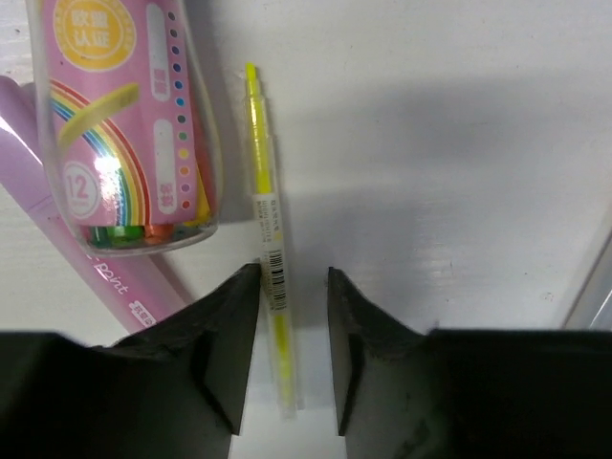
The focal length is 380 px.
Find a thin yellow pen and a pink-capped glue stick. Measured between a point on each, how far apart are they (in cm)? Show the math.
Thin yellow pen: at (266, 191), depth ~ 13.9 cm
Pink-capped glue stick: at (130, 286), depth ~ 13.3 cm
Gap across the image ~ 5.9 cm
Depth gap = 13.9 - 13.3 = 0.6 cm
Total distance = sqrt(gap across the image**2 + depth gap**2) = sqrt(5.9**2 + 0.6**2) = 5.9 cm
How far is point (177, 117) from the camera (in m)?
0.095
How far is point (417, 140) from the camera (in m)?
0.141
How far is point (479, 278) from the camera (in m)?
0.158
